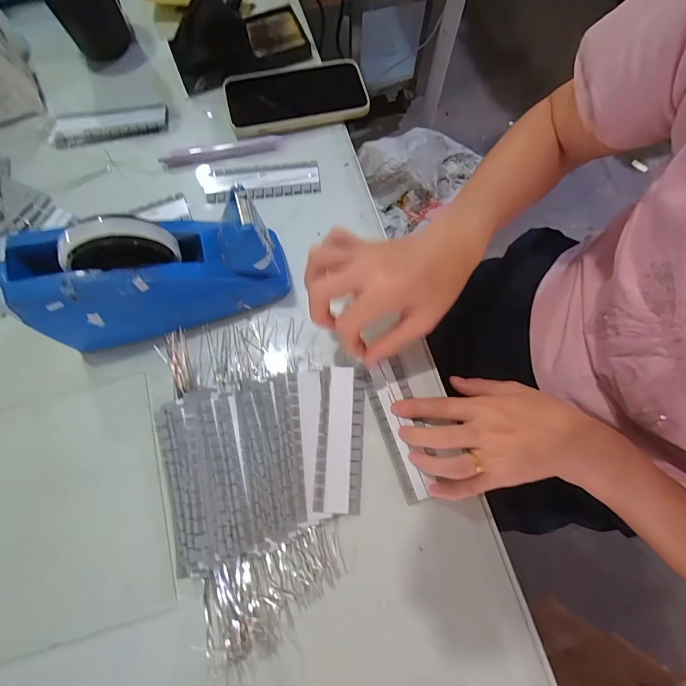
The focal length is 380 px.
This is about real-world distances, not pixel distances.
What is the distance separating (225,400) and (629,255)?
344 millimetres

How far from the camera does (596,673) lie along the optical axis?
664 millimetres

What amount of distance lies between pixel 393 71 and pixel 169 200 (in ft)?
4.007

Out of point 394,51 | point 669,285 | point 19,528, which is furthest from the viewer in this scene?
point 394,51

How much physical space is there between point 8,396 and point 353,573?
35.3cm

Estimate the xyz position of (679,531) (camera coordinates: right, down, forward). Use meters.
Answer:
(0.255, 0.143, 0.285)

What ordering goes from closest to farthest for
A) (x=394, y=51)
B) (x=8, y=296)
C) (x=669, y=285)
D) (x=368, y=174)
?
(x=669, y=285) < (x=8, y=296) < (x=368, y=174) < (x=394, y=51)

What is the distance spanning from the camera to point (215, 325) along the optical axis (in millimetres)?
369

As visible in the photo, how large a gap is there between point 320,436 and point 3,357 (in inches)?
12.41

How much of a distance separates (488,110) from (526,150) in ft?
5.048

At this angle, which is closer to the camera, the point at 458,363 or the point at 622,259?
the point at 622,259

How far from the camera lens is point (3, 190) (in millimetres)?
405

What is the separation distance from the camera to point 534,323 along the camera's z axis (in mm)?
417

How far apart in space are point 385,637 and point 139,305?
1.102 ft

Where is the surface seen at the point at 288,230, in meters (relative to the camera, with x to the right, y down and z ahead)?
(-0.059, -0.121, 0.406)

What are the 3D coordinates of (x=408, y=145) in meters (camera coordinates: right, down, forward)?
(0.160, -0.483, 0.922)

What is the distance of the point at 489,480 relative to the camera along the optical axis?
1.011 ft

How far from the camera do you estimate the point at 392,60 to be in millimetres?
1252

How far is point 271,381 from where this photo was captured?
344 mm

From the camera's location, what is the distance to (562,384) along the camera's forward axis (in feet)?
1.255

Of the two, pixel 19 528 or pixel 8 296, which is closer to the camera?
pixel 8 296

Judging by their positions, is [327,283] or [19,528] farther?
[19,528]

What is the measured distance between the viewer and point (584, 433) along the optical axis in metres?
0.295
